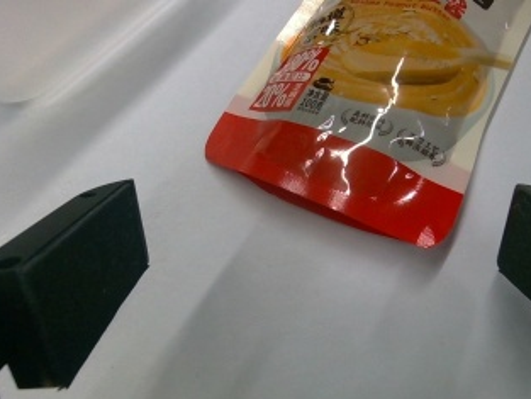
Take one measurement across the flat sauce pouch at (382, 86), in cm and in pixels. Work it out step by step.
Physical size ≈ 9.0 cm
Endpoints: (274, 43), (485, 128)
Apparent size = √((485 - 274)² + (128 - 43)²) = 227 px
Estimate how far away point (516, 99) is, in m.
0.132
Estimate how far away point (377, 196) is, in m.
0.109
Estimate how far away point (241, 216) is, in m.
0.129
